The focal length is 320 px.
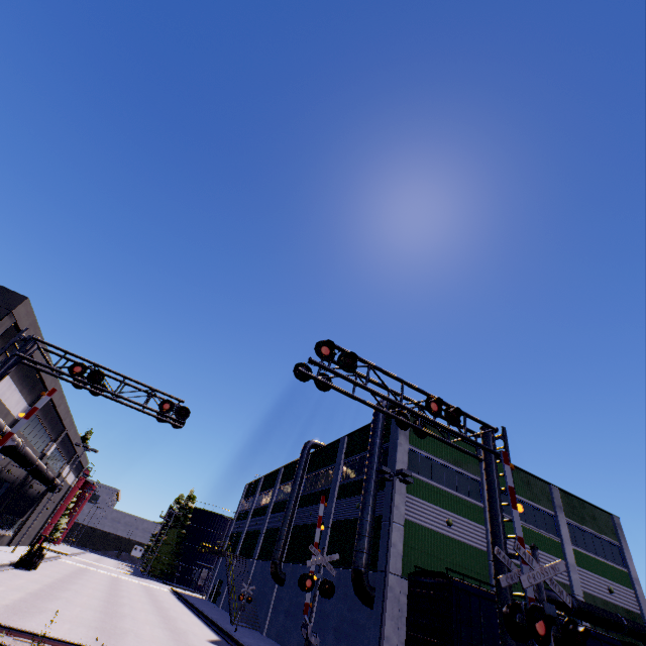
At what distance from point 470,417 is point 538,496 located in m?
22.3

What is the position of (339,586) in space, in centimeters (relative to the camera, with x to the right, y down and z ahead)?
(109, 1721, 2106)

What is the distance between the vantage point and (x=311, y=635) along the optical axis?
49.9ft

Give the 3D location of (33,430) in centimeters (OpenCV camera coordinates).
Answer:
(-2346, 872, 2620)

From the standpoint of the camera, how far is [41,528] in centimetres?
4306

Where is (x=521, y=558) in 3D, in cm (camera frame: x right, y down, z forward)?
(517, 615, 842)

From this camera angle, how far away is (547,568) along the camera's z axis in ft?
27.8

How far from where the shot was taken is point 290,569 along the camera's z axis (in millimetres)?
27844

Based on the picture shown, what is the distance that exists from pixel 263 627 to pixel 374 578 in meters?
15.4

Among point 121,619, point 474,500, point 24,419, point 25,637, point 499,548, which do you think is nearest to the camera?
point 499,548

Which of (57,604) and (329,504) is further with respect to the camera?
(329,504)

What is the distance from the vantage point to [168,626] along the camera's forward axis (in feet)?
65.1

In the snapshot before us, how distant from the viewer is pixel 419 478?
2212 cm

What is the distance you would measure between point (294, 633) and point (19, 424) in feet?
74.5

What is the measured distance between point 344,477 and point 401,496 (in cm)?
770

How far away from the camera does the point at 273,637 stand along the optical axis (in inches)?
992

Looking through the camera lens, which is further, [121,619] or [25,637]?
[121,619]

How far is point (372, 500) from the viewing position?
67.4ft

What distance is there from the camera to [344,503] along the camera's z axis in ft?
82.8

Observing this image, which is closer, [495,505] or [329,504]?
[495,505]

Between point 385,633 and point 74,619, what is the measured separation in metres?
14.8

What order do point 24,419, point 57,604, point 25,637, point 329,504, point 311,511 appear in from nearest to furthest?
point 25,637, point 24,419, point 57,604, point 329,504, point 311,511

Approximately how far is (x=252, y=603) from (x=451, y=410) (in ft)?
110
